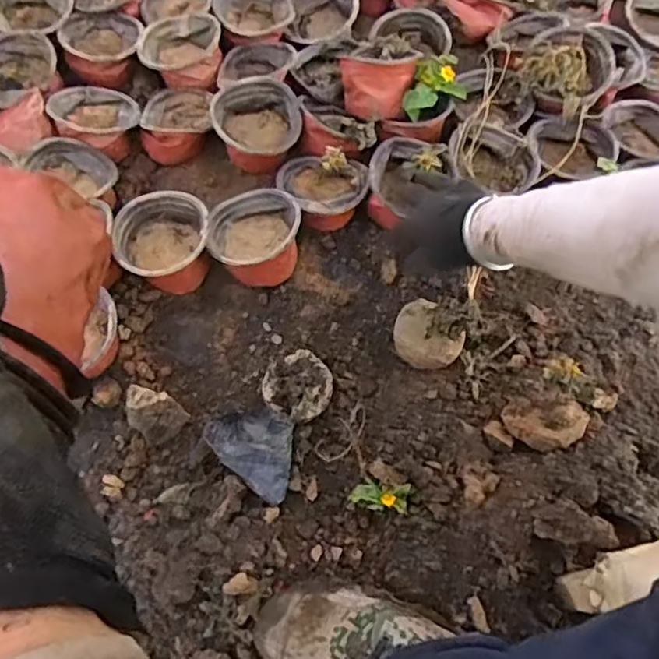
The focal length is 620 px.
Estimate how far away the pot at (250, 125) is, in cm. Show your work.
Endpoints: (255, 77), (255, 174)
Actual size ≈ 11.3 cm
Size in pixels = 174 - 77 = 97 px
Depth = focal length · actual size / size in pixels = 620 · 11.3 / 97 = 72.2 cm
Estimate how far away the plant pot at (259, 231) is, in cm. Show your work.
Endpoints: (255, 189), (255, 287)
Actual size ≈ 10.6 cm
Size in pixels = 287 - 189 = 98 px
Depth = focal length · actual size / size in pixels = 620 · 10.6 / 98 = 67.1 cm
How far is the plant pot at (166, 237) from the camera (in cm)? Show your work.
Endpoints: (167, 190), (167, 293)
Actual size ≈ 10.9 cm
Size in pixels = 293 - 190 = 103 px
Depth = focal length · actual size / size in pixels = 620 · 10.9 / 103 = 65.6 cm
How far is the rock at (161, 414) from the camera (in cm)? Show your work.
Endpoints: (128, 387), (178, 433)
Actual size ≈ 6.5 cm
Size in pixels = √((178 - 128)² + (433 - 387)²) = 68 px
Depth = focal length · actual size / size in pixels = 620 · 6.5 / 68 = 59.3 cm
